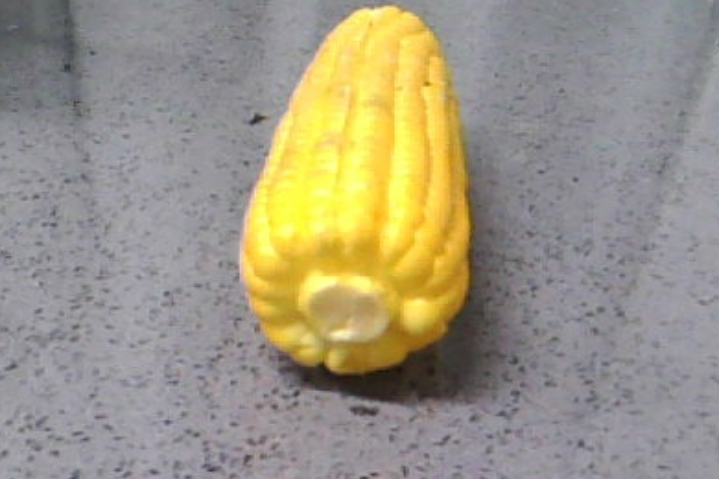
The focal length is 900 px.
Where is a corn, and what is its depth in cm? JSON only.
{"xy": [356, 220], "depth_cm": 18.0}
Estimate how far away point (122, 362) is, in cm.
20.8
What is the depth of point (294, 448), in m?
0.190
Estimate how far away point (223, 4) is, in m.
0.417
